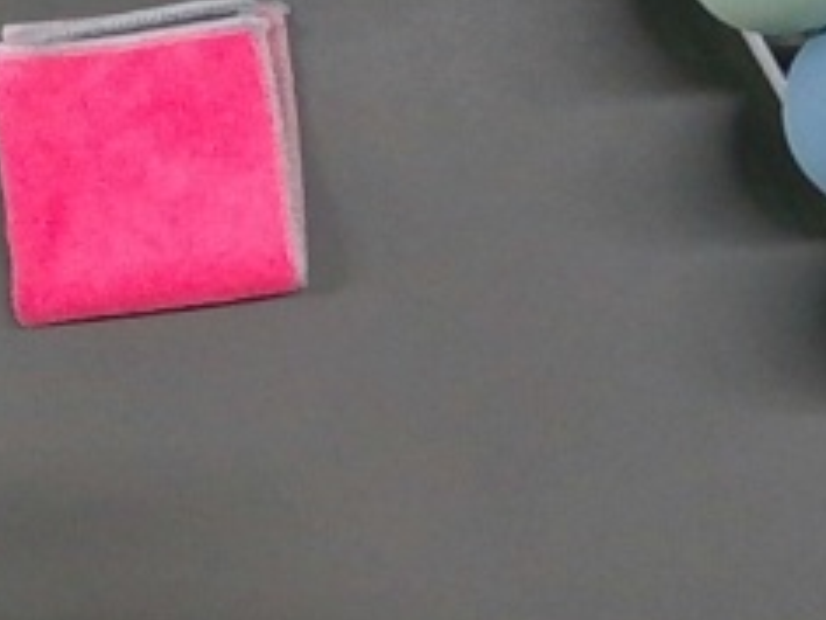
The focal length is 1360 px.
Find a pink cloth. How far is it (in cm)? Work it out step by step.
Location: (148, 145)
Endpoints: (0, 179), (295, 142)
Apparent size = sqrt((295 - 0)**2 + (179 - 142)**2) = 297 px
True size ~ 12.1 cm
Distance from the camera = focal length * true size / apparent size = 1360 * 12.1 / 297 = 55.4 cm
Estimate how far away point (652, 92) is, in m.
0.553
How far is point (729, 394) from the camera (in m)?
0.569
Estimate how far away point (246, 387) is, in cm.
57.9
